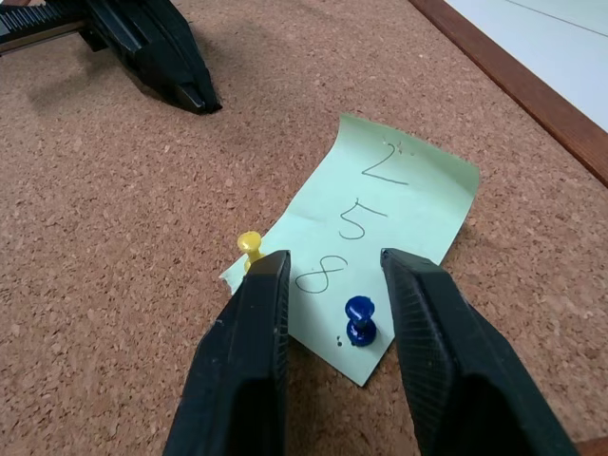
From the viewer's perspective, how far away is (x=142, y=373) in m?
0.094

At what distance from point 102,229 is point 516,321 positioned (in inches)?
5.11

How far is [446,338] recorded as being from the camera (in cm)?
6.2

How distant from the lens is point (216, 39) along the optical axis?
0.215 metres

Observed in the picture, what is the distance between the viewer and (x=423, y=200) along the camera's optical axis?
0.412ft

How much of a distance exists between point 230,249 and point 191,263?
0.013 meters

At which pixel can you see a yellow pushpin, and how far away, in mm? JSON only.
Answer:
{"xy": [249, 245], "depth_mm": 100}

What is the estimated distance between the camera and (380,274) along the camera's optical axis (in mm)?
108

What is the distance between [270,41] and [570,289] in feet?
0.609

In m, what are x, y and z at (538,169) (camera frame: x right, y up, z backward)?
(0.086, 0.021, -0.133)

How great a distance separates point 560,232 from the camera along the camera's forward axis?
0.377 feet

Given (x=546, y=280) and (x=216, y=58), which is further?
(x=216, y=58)

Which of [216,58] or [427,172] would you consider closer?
[427,172]

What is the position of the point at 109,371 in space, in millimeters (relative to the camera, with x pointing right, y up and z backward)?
(-49, -37, -95)

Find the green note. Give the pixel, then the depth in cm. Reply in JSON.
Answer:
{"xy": [380, 214], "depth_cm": 12.3}

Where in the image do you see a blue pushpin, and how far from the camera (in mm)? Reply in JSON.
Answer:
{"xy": [360, 318], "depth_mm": 88}

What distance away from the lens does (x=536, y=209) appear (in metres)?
0.121

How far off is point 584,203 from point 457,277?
55 mm

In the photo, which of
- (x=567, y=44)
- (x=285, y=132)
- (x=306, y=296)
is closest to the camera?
(x=306, y=296)

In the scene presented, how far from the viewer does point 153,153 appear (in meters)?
0.151
